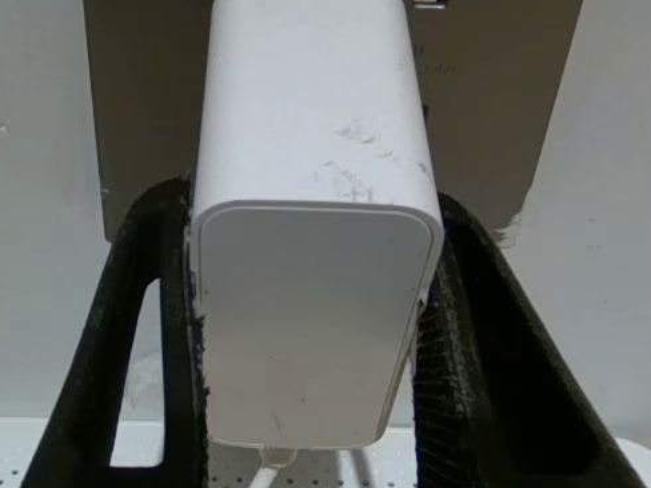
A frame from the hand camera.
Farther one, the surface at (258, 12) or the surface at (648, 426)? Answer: The surface at (648, 426)
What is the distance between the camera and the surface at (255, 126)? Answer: About 10.8 centimetres
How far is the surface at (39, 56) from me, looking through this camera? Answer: About 15.9 centimetres
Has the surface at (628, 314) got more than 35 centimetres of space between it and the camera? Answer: No
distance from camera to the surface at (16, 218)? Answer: About 18.1 centimetres
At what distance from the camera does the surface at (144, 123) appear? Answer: About 15.8 centimetres
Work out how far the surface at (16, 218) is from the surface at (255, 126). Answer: About 9.3 centimetres
